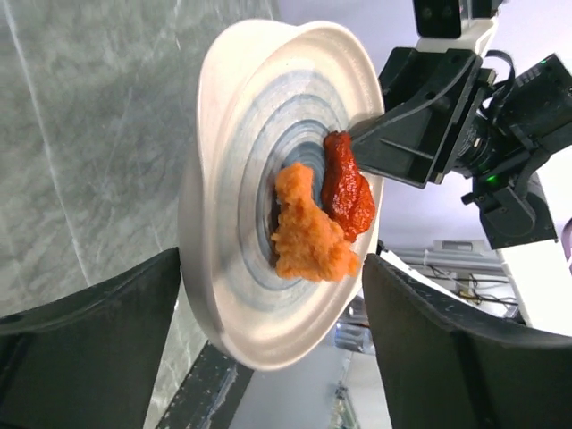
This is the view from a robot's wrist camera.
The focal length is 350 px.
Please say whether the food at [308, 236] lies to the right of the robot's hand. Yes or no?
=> Yes
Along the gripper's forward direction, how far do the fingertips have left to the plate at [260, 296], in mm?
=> 5
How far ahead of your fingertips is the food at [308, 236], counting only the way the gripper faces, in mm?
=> 24
